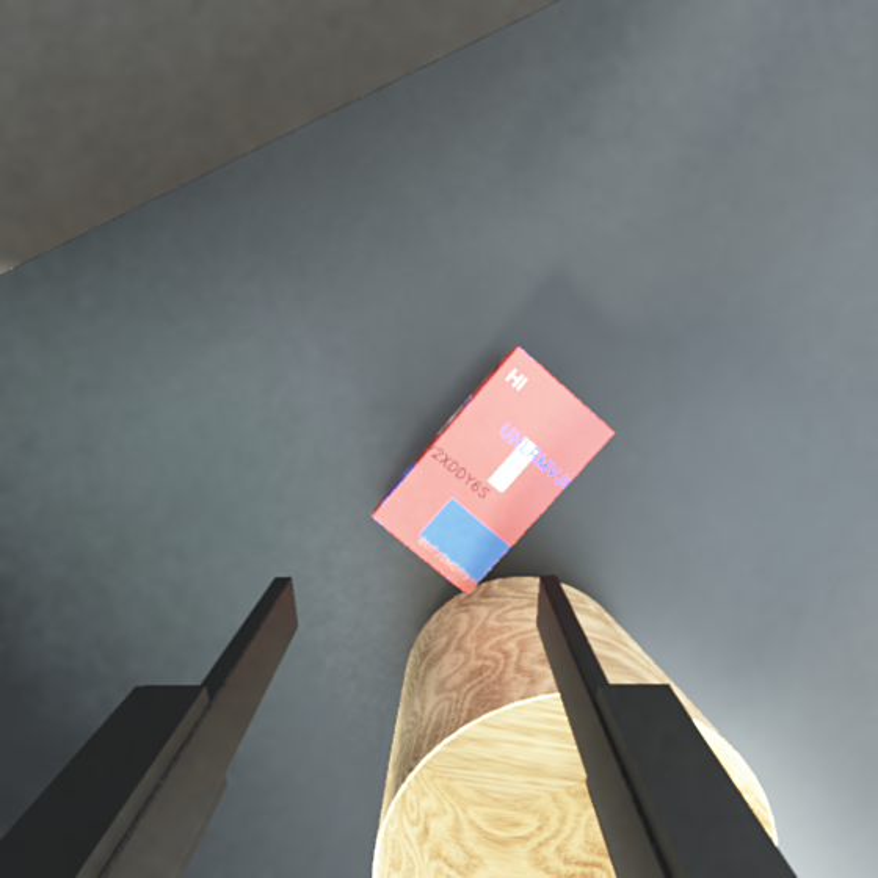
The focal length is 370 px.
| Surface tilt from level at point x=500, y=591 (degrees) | 87 |
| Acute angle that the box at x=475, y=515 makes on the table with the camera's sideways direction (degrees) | 49 |
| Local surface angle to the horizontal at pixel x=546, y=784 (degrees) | 1 |
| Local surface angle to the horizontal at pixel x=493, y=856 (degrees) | 87 |
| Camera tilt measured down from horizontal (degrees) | 84 |
